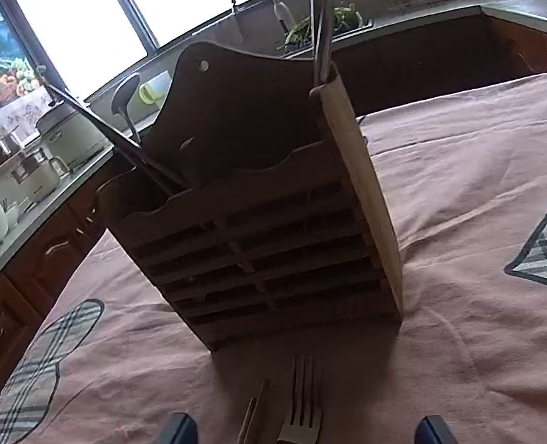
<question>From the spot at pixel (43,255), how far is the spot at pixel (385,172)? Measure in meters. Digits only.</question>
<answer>1.137</answer>
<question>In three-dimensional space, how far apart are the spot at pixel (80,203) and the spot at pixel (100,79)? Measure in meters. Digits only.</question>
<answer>1.220</answer>
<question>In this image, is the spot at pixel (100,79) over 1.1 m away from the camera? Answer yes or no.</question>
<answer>yes</answer>
